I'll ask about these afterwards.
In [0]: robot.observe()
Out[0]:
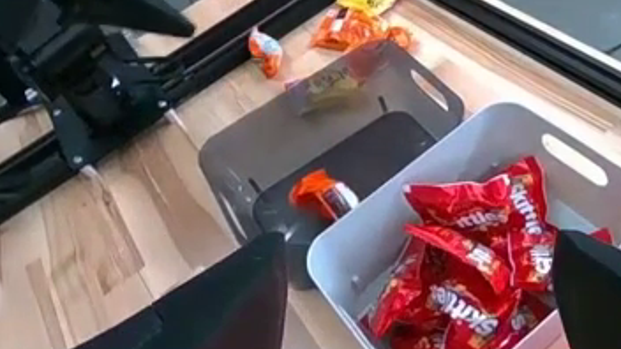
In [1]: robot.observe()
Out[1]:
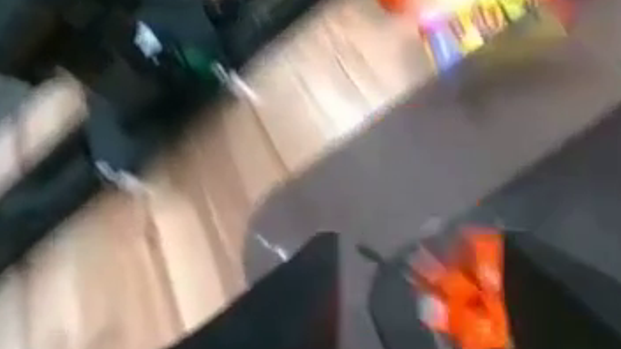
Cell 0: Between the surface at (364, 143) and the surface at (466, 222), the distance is 16.3cm.
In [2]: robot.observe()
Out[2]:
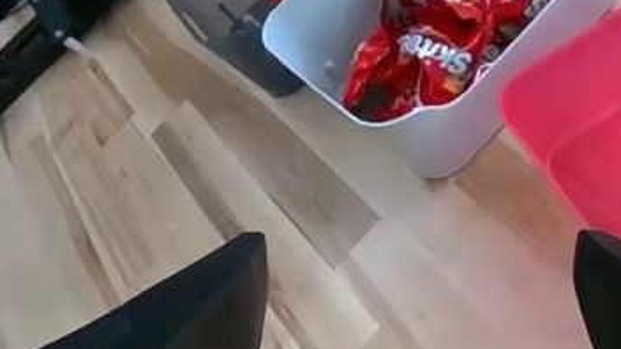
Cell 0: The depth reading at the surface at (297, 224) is 51.1cm.
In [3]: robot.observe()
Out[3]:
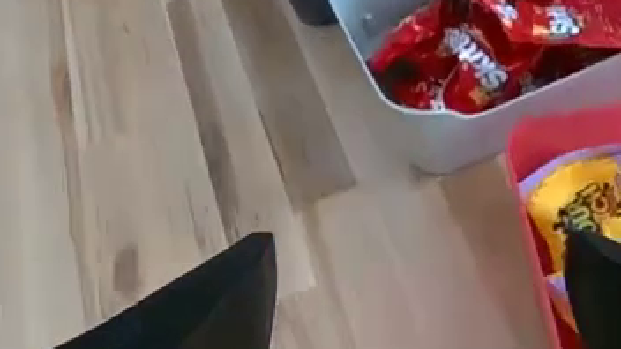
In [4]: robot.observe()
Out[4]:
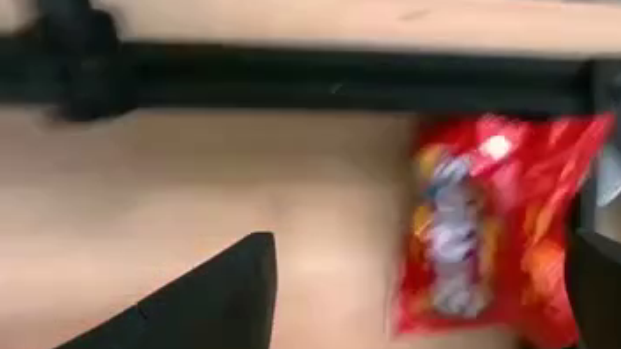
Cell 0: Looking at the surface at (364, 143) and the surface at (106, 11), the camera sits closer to the surface at (106, 11).
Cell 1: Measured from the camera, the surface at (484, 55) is 27.9cm away.
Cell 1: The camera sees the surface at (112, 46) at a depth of 37.7cm.
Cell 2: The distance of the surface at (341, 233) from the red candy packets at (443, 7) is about 15.0cm.
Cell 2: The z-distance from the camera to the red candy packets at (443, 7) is 32.1cm.
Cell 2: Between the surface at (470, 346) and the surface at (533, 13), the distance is 18.7cm.
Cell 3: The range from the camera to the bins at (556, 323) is 24.7cm.
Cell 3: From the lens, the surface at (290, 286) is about 33.6cm away.
